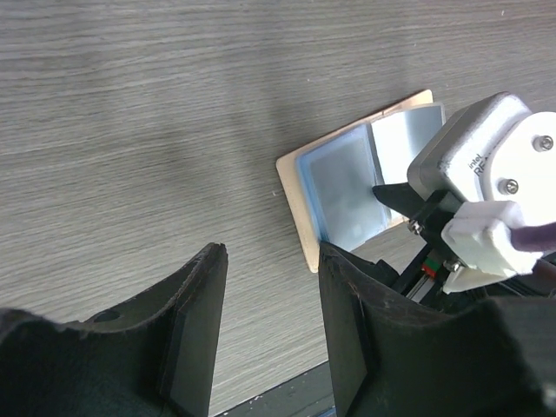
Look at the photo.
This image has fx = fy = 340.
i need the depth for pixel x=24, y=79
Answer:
The depth is 0.174 meters.
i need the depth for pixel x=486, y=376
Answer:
The depth is 0.038 meters.
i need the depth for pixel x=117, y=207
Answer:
The depth is 0.208 meters.
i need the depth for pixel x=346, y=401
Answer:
The depth is 0.092 meters.
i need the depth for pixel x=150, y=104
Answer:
The depth is 0.202 meters.
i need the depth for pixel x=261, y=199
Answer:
The depth is 0.250 meters.
